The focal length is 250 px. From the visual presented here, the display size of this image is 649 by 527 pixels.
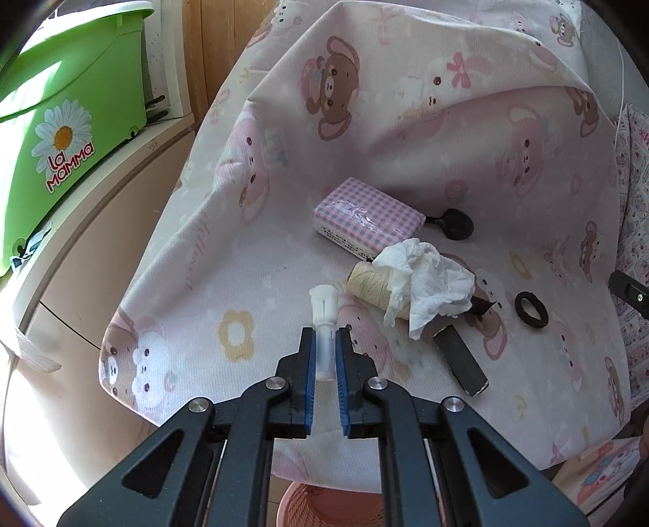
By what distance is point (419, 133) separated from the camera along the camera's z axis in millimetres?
178

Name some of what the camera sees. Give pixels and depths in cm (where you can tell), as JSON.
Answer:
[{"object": "pink cartoon-print bed sheet", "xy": [406, 133], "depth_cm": 18.1}, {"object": "pink basket", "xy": [325, 507]}, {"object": "small white plastic tube", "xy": [325, 324], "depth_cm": 13.2}]

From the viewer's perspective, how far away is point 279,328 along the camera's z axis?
151mm

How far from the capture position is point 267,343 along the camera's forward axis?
145 mm

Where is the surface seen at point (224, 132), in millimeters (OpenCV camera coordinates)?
(-105, -146, 220)

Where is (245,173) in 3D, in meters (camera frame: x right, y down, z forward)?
(-0.055, -0.069, 0.162)

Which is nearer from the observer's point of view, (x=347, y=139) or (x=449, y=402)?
(x=449, y=402)

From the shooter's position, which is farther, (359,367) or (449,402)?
(359,367)

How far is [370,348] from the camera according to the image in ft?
0.480

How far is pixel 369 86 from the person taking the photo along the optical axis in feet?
0.545

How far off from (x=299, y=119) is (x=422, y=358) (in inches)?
7.91

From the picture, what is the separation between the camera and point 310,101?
0.171 m

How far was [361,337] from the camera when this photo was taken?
15.1 centimetres

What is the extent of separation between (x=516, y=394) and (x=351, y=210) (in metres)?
0.187

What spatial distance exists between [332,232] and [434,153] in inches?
4.36

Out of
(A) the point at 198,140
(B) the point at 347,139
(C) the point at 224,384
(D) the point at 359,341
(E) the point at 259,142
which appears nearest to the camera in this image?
(C) the point at 224,384

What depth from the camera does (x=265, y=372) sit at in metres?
0.133

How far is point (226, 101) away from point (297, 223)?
0.555ft
